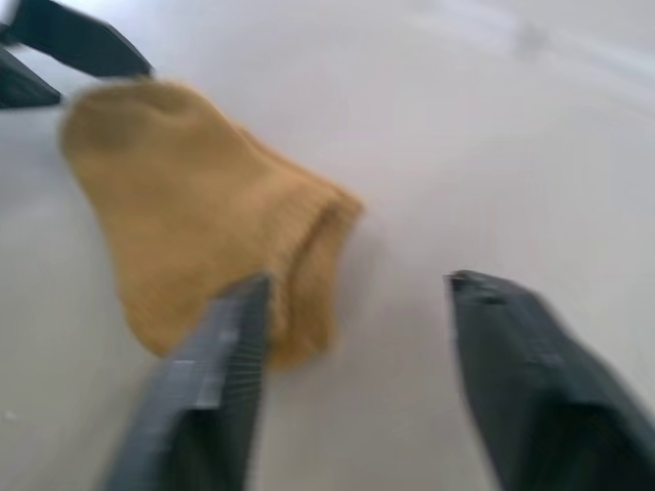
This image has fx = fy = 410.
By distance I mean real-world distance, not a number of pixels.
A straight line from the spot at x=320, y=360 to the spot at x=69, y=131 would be 18.5 cm long.
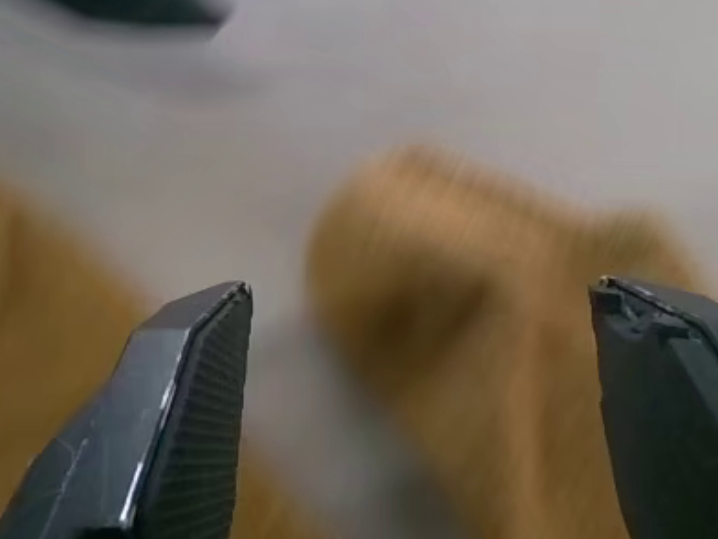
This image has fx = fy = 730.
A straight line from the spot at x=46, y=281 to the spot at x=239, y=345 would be 6.2 cm long.
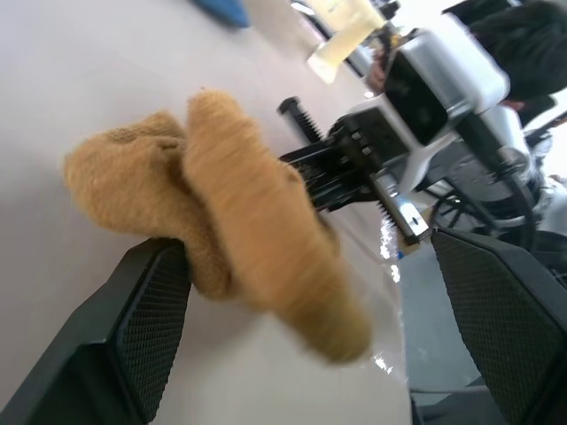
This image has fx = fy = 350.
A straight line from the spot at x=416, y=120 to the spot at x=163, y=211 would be 13.2 cm long.
